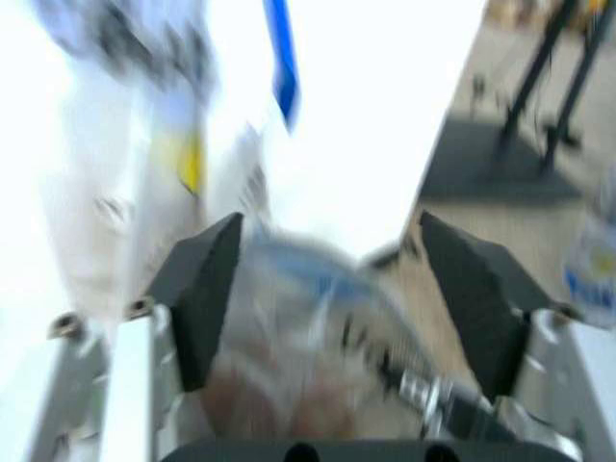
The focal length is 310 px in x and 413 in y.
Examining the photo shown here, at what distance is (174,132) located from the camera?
10.73 inches

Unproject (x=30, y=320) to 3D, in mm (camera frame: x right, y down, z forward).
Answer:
(-323, 77, 362)

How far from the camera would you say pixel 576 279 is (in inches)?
35.35

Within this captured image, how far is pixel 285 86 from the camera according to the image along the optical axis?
29.1cm

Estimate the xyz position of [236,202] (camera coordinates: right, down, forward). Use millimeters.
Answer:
(-75, -24, 336)

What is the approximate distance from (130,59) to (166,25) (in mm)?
39

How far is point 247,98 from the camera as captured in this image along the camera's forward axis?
288 mm

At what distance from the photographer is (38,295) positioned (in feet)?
1.160

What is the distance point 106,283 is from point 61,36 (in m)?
0.207

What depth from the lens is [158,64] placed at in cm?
28.9

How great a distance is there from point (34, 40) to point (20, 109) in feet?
0.157

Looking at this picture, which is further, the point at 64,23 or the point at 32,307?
the point at 32,307

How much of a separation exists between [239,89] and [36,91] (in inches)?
6.61

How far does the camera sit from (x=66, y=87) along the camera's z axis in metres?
0.266

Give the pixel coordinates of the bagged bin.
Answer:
[318,319]

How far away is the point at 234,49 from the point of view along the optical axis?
0.273 m
